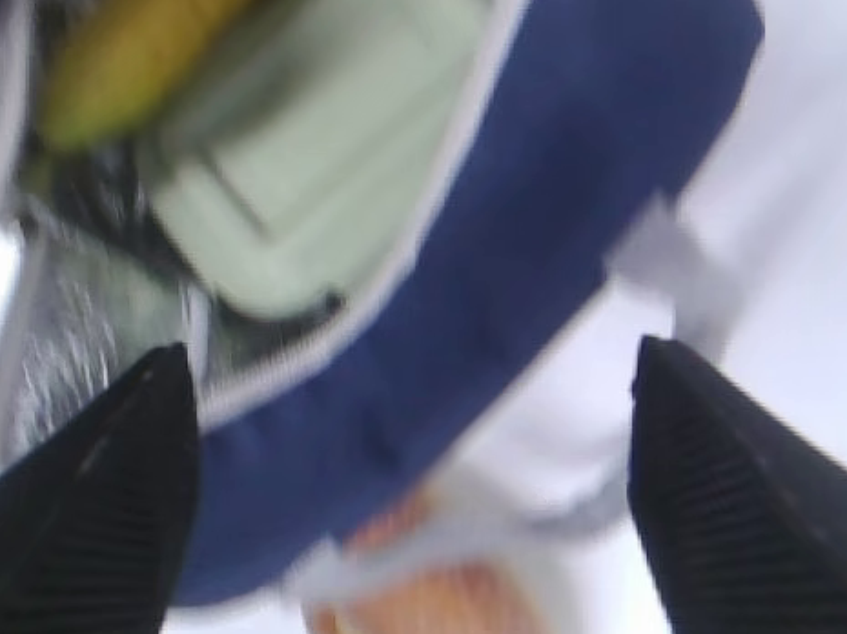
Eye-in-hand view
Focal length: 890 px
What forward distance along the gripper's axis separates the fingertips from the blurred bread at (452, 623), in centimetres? 10.5 centimetres
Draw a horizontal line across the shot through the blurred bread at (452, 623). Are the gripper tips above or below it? above
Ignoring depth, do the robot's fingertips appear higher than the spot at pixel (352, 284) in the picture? no
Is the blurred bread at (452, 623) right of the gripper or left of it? right
